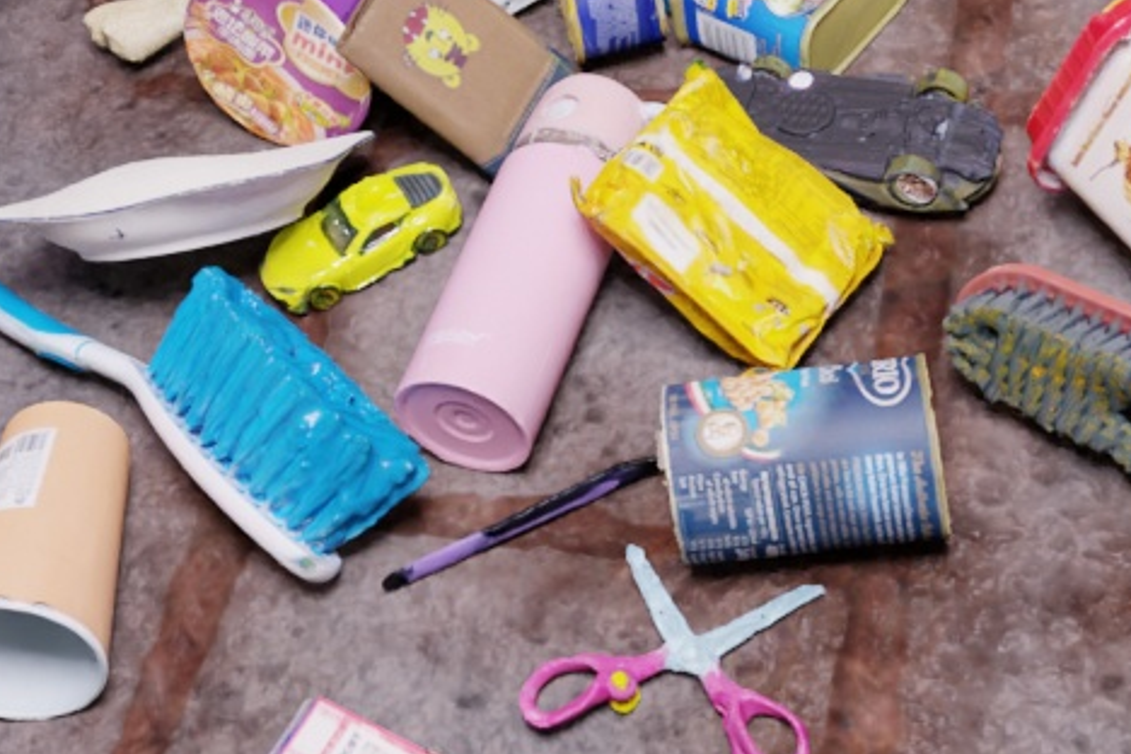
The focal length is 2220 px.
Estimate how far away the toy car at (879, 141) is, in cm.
106.3
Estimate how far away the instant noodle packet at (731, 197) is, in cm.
100.2
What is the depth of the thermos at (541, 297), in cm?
102.5
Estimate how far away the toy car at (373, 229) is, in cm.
109.1
